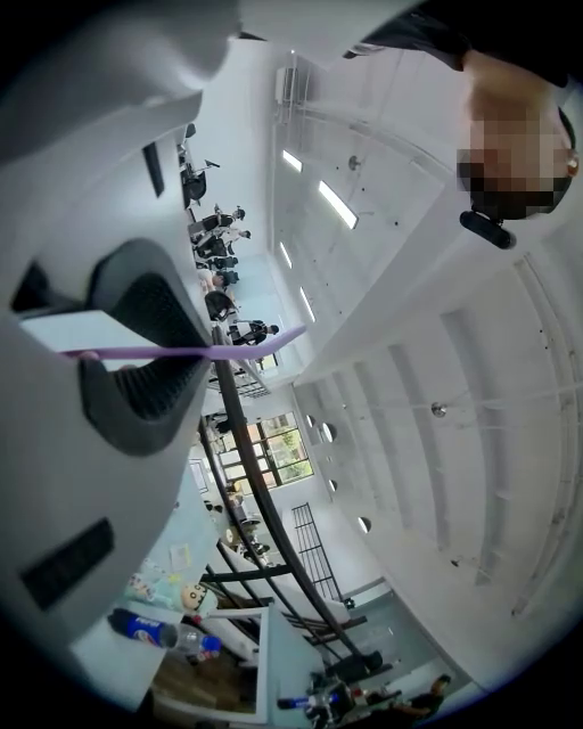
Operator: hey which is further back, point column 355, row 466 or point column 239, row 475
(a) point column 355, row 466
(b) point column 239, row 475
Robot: (b)
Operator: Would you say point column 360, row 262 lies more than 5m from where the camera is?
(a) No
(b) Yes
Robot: (a)
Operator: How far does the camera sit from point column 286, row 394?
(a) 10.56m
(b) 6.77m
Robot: (b)
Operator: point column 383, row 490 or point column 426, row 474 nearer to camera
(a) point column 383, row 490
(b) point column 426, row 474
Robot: (b)
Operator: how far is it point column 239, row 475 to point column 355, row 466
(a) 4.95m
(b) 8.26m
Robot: (a)
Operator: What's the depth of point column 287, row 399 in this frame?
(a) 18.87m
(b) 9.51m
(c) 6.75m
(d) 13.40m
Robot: (c)
